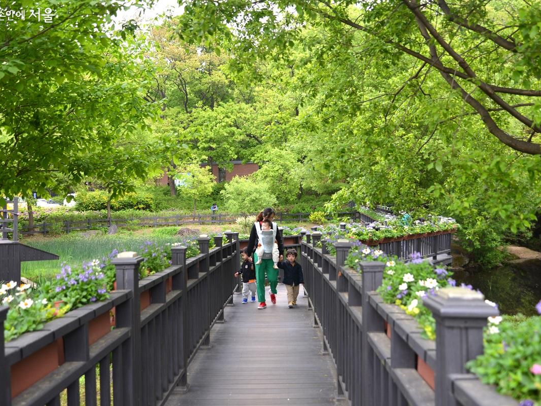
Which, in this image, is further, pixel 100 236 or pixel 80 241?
pixel 100 236

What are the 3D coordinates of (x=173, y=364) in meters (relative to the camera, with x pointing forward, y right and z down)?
(4.84, -0.87, 1.44)

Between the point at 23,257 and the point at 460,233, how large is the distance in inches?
656

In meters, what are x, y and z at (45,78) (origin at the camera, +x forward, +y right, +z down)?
(6.48, -2.71, -1.50)

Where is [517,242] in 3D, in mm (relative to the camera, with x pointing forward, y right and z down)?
(28195, 12775, 2041)

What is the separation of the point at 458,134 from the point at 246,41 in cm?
365

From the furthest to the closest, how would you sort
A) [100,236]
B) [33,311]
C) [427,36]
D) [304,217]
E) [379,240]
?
[304,217]
[100,236]
[379,240]
[427,36]
[33,311]

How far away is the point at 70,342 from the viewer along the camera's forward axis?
8.59 feet

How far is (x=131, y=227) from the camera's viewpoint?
36.7 meters

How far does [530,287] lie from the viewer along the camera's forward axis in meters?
19.3

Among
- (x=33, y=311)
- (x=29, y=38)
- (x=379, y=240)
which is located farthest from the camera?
(x=379, y=240)

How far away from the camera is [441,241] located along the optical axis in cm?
1551

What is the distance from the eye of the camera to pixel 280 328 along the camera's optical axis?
8356 millimetres

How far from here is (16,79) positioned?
18.2 feet

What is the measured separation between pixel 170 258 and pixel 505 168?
3814mm

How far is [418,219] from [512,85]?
555 centimetres

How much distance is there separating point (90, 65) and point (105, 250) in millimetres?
10073

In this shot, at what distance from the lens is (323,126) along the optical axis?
1027 cm

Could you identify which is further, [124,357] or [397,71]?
[397,71]

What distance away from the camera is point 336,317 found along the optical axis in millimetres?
5459

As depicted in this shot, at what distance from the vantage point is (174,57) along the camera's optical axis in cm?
4463

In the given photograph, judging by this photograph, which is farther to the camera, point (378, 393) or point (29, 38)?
point (29, 38)

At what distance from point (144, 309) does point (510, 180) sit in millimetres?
4839
